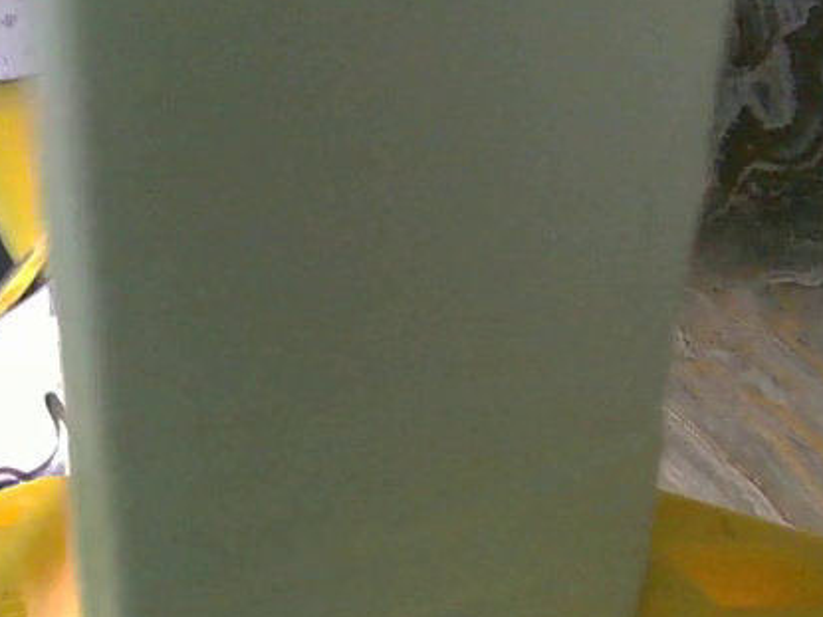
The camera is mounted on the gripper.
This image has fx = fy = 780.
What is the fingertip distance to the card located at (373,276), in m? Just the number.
0.050
